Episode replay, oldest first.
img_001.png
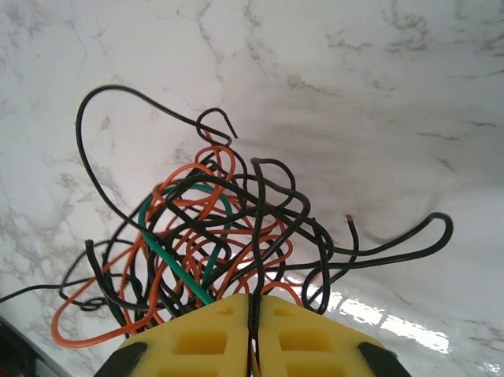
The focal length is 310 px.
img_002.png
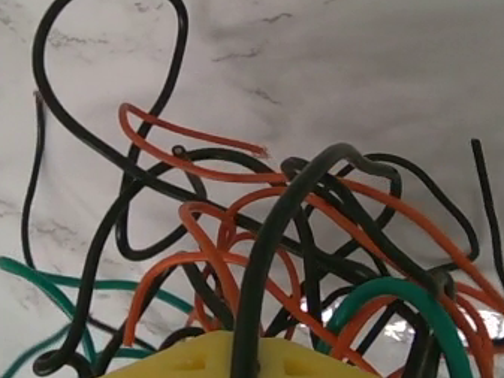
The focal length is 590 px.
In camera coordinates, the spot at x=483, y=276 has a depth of 13 cm.
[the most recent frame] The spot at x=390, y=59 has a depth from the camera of 14 cm.
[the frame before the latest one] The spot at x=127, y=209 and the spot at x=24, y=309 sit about 24 cm from each other.
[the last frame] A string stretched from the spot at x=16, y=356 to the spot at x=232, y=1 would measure 21 cm.
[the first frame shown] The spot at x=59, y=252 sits 32 cm from the camera.
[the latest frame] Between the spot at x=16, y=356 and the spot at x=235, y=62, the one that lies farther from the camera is the spot at x=16, y=356.
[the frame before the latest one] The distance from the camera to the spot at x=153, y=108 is 23 cm.
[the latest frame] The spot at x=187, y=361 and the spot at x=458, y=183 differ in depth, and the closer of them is the spot at x=187, y=361.
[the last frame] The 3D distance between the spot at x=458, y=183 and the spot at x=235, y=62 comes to 7 cm.
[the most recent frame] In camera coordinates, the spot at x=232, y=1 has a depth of 16 cm.
